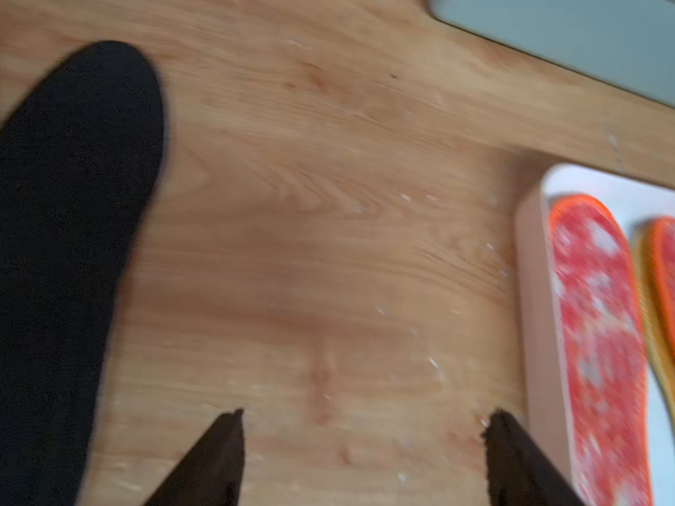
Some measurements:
[request] How far are pixel <362, 249> and the black insole at <39, 290> from each other? Roughly is fine.
[reply] 6 in.
[request] Distance from pixel <186, 125> to pixel <576, 96>? Roughly is fine.
[reply] 12 in.
[request] Which one's nearer, the black insole at <39, 290> or pixel <576, 96>?
[reply] The black insole at <39, 290>.
[request] Kindly provide the distance between pixel <366, 144> and pixel <309, 441>. Roughly is fine.
[reply] 6 in.
[request] Am I right that pixel <446, 51> is closer to the camera than pixel <186, 125>, or not?
[reply] No.
[request] Which sits in front relative to the camera, pixel <309, 441> or pixel <362, 249>?
[reply] Pixel <309, 441>.
